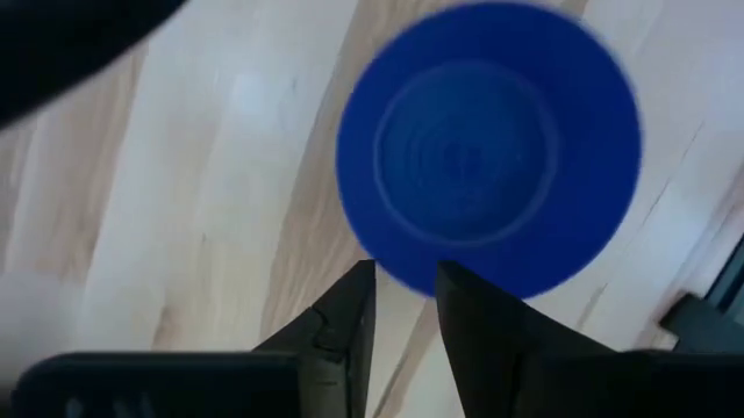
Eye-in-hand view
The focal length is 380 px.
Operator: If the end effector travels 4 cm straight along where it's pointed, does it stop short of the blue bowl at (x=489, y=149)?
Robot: Yes
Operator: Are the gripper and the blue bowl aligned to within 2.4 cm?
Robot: No
